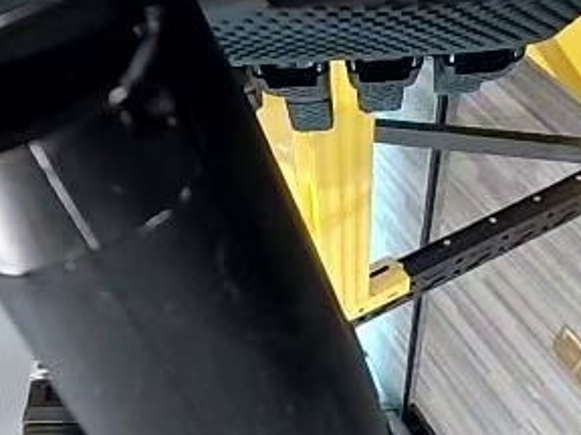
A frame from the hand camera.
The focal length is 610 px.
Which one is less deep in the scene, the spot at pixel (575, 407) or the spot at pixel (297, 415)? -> The spot at pixel (297, 415)
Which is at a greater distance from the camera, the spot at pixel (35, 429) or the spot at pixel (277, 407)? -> The spot at pixel (35, 429)
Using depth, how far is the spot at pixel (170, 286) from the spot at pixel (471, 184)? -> 129 centimetres
